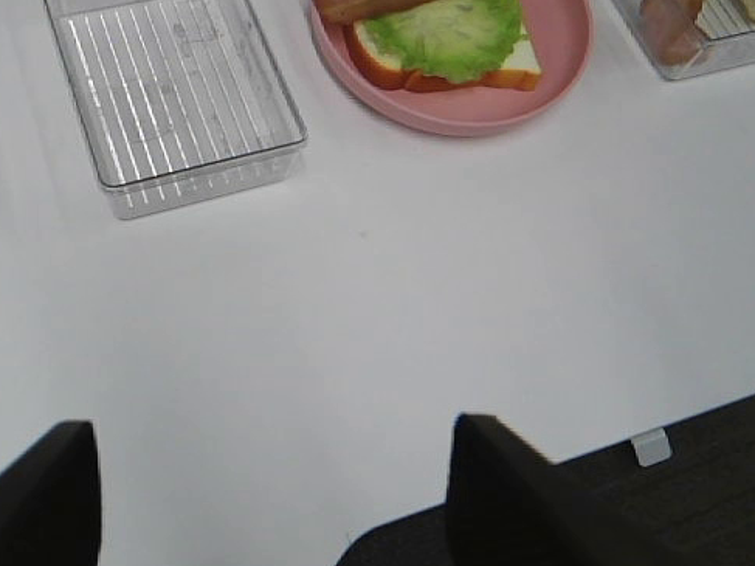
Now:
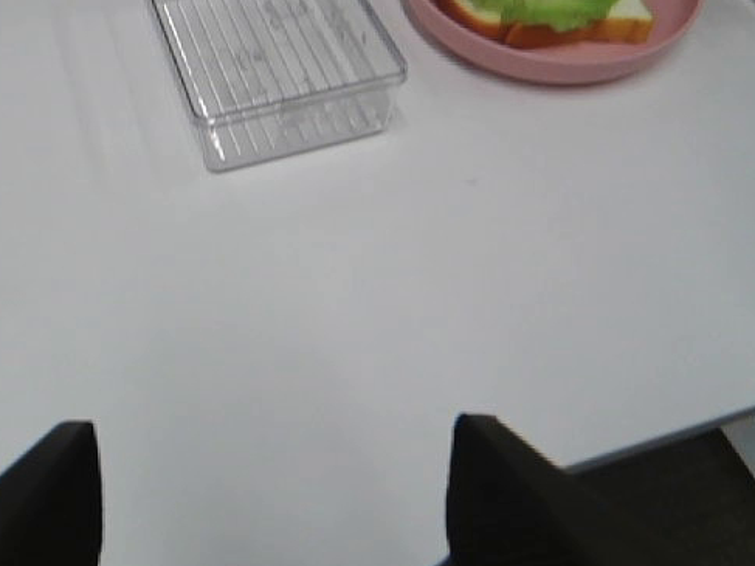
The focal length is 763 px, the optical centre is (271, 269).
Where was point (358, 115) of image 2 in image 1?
[264, 168]
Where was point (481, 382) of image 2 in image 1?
[358, 443]
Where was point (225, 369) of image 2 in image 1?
[131, 433]
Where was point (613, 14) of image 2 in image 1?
[506, 66]
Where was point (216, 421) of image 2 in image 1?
[122, 484]
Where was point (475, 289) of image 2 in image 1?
[360, 350]
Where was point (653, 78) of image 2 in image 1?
[537, 128]
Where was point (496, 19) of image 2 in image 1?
[397, 65]
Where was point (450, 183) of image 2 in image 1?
[345, 238]
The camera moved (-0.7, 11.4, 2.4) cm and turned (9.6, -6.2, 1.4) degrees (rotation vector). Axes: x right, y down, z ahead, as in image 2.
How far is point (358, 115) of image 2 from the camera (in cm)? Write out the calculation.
Match in image 1: (264, 168)
Lens distortion: small
Corrected for the turn = (264, 168) rotated by (-9.6, 6.2, -1.4) degrees = (346, 296)
Parallax in y = 296 - 115 = 181 px
Pixels from centre = 296 - 269 = 27 px
Depth = (focal length * move down - pixels from centre * move ahead) / parallax = (763 * 11.4 - 27 * 2.4) / 181 = (8698.2 - 64.8) / 181 = 8633.4 / 181 = 47.7 cm
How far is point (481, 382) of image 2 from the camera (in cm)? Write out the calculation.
Match in image 1: (358, 443)
Lens distortion: small
Corrected for the turn = (358, 443) rotated by (-9.6, 6.2, -1.4) degrees = (457, 586)
Parallax in y = 586 - 382 = 204 px
Pixels from centre = 586 - 269 = 317 px
Depth = (focal length * move down - pixels from centre * move ahead) / parallax = (763 * 11.4 - 317 * 2.4) / 204 = (8698.2 - 760.8) / 204 = 7937.4 / 204 = 38.9 cm
